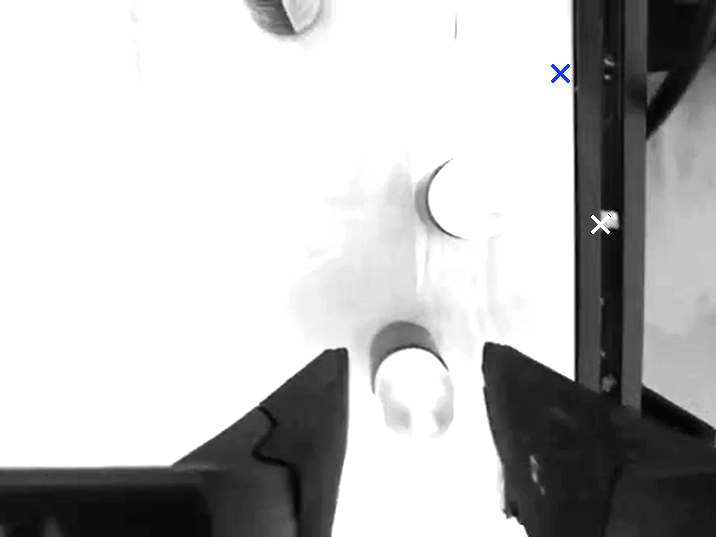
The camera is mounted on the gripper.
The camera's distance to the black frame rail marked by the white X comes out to 0.135 meters.
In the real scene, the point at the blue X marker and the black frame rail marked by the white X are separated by 0.043 meters, point to point.
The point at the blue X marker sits 0.127 meters from the camera.
